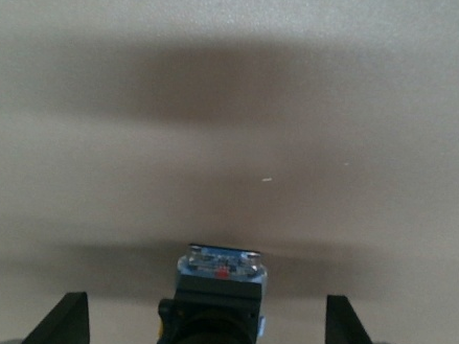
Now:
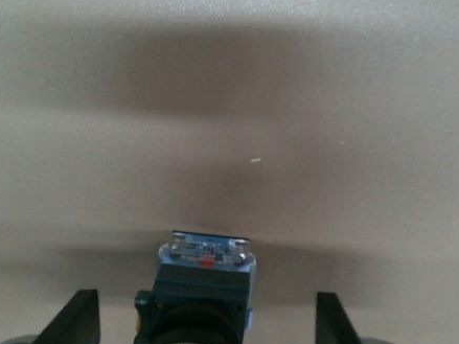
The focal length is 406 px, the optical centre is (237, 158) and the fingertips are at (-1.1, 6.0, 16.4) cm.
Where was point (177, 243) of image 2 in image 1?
[193, 255]
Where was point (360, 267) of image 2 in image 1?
[364, 268]
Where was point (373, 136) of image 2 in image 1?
[375, 147]
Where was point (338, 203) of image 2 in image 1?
[342, 211]
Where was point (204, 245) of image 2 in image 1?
[219, 257]
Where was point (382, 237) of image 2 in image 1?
[385, 243]
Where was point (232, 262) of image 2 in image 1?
[245, 274]
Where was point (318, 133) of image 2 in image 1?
[323, 145]
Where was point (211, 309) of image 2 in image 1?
[227, 315]
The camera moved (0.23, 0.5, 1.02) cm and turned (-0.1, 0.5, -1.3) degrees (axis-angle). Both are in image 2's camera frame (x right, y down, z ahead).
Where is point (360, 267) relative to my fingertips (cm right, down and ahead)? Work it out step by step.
Same point in image 1: (364, 268)
Lens distortion: small
Without the rotation = (364, 268) rotated by (0.1, -0.5, 1.3) degrees = (358, 270)
Parallax in y = 270 - 267 = 3 px, too small to triangulate
Estimated depth ~ 17.1 cm
Right of the camera = (x - centre x) * depth / focal length = (360 - 237) * 17.1 / 406 = 5.2 cm
Down from the camera = (y - centre y) * depth / focal length = (267 - 158) * 17.1 / 406 = 4.6 cm
From the fingertips = (right, down, depth) - fingertips = (5.2, 4.6, 17.1) - (-1.1, 6.0, 16.4) = (6.3, -1.4, 0.7) cm
If I closed now, would that point be between the fingertips? no
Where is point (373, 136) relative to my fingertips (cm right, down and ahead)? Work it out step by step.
Same point in image 1: (375, 147)
Lens distortion: small
Without the rotation = (375, 147) rotated by (0.1, -0.5, 1.3) degrees = (371, 149)
Parallax in y = 149 - 136 = 13 px
Pixels from centre = 149 - 158 = -9 px
Depth = (focal length * move down - pixels from centre * move ahead) / parallax = (406 * 0.5 - (-9) * 1.02) / 13 = (203 - (-9.18)) / 13 = 212.18 / 13 = 16.3 cm
Right of the camera = (x - centre x) * depth / focal length = (373 - 237) * 16.3 / 406 = 5.5 cm
Down from the camera = (y - centre y) * depth / focal length = (136 - 158) * 16.3 / 406 = -0.9 cm
From the fingertips = (right, down, depth) - fingertips = (5.5, -0.9, 16.3) - (-1.1, 6.0, 16.4) = (6.6, -6.9, -0.1) cm
If I closed now, would that point be between the fingertips? no
